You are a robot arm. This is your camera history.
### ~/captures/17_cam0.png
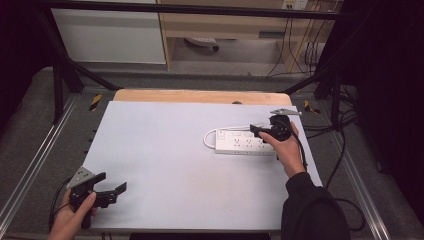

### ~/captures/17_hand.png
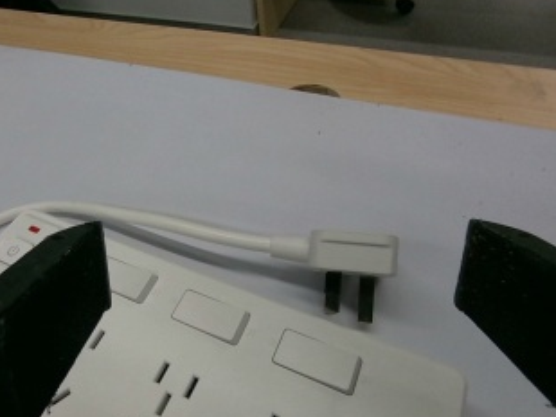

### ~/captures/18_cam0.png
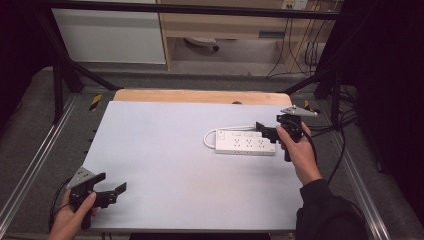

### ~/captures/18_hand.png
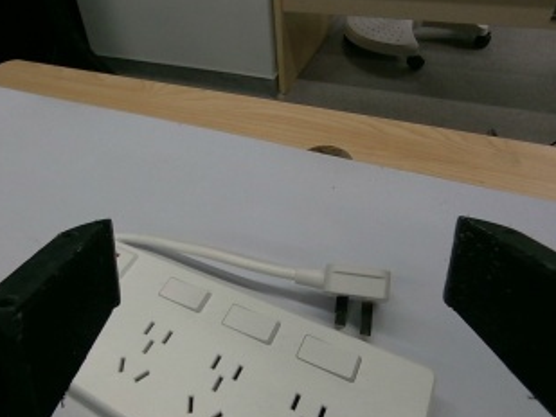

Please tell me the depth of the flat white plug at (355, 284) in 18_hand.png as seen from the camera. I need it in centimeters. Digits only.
21.6
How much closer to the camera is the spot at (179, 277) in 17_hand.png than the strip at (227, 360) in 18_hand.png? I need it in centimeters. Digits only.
3.3
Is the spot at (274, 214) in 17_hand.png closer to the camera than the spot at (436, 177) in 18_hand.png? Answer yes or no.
yes
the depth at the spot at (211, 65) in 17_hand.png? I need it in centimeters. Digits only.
34.6
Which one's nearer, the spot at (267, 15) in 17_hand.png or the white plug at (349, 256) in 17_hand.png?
white plug at (349, 256) in 17_hand.png
